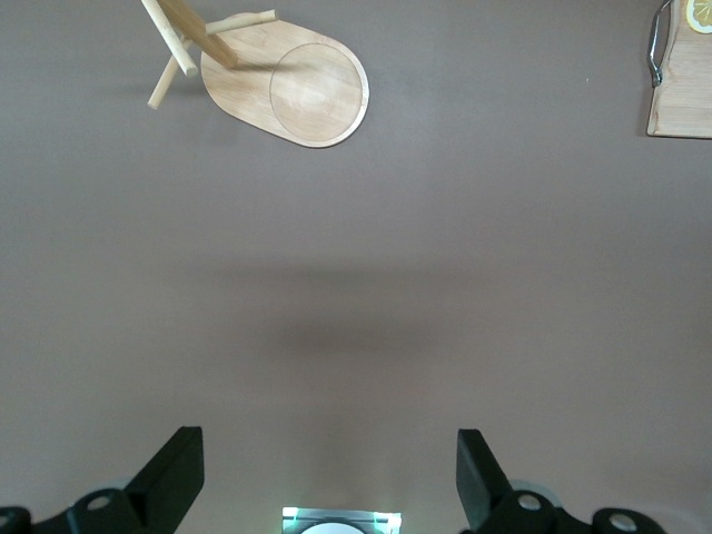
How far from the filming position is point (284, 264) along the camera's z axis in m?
0.611

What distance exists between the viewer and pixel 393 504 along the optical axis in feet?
2.320

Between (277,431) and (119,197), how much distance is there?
1.358 feet

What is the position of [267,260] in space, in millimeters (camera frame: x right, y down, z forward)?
(-130, -15, 610)

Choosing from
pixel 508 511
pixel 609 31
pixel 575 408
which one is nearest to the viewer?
pixel 508 511

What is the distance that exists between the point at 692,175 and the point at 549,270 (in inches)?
9.00

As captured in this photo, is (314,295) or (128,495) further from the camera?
(314,295)

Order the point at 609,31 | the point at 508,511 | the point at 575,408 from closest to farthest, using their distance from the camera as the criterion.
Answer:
the point at 508,511 < the point at 609,31 < the point at 575,408

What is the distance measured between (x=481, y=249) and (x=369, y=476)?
40.3 cm

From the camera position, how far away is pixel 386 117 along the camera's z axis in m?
0.566

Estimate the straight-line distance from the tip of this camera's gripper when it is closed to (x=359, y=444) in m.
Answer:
0.557

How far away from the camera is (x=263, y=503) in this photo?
705 millimetres

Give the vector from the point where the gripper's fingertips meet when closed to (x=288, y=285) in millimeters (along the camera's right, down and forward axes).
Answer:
(-91, -43, 454)

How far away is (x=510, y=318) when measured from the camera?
0.632 metres

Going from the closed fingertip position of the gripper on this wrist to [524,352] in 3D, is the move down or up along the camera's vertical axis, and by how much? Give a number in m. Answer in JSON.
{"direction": "down", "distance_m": 0.058}

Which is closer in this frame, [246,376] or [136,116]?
[136,116]

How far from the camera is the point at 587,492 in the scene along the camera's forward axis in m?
0.704

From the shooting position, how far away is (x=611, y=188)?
0.589 metres

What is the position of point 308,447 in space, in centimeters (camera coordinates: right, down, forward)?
(-8.0, 27.9, 68.1)

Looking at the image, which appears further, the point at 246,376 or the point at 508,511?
the point at 246,376

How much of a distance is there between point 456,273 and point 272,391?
12.95 inches

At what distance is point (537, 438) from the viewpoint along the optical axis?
0.680m

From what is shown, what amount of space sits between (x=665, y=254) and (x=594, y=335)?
0.151 m

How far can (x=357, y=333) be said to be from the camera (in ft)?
2.086

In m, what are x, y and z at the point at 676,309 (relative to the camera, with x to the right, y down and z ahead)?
(0.469, 0.056, 0.631)

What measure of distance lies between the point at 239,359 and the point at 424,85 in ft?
1.528

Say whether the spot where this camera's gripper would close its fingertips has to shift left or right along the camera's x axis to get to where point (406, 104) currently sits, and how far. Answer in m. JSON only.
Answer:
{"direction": "right", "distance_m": 0.072}
